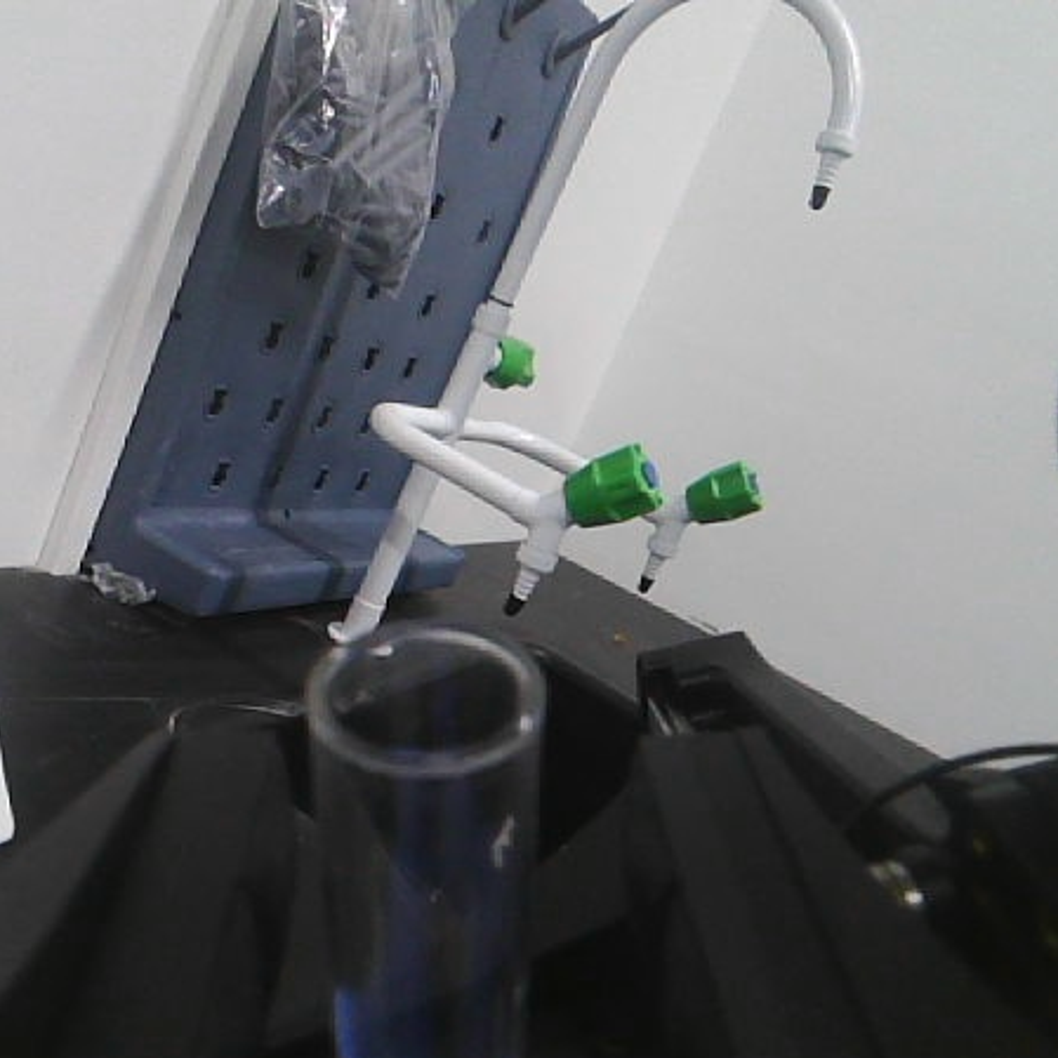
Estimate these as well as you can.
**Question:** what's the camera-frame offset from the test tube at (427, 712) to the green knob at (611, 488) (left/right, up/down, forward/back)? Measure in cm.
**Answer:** 9.4 to the right / 3.1 up / 56.2 forward

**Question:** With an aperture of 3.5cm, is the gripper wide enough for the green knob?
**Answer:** no

